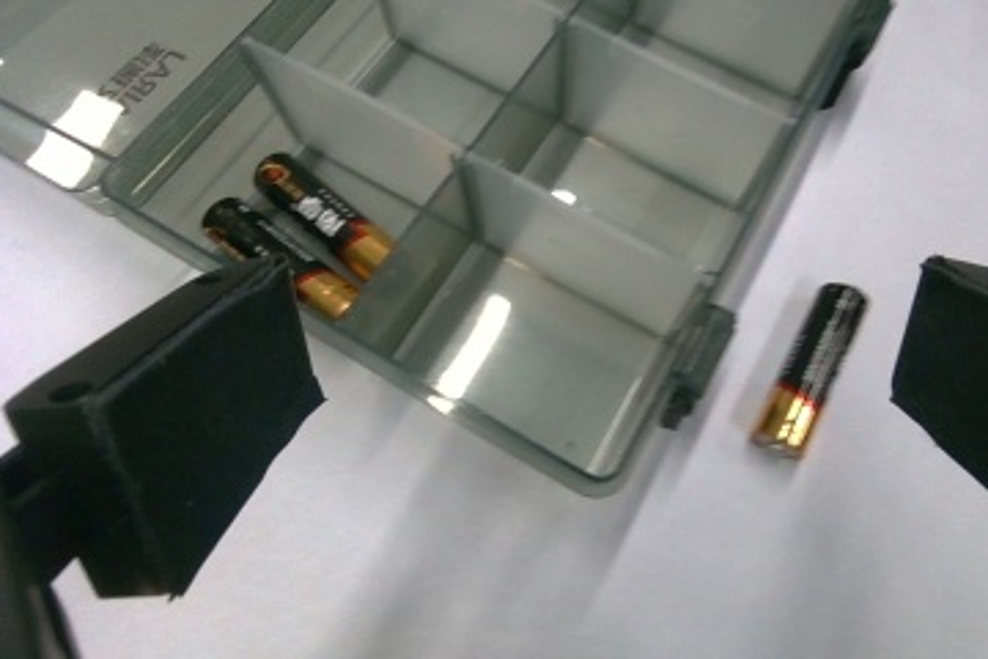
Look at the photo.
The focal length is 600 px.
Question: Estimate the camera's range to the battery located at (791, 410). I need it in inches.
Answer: 5.9 inches

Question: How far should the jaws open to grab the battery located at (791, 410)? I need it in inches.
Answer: 0.5 inches

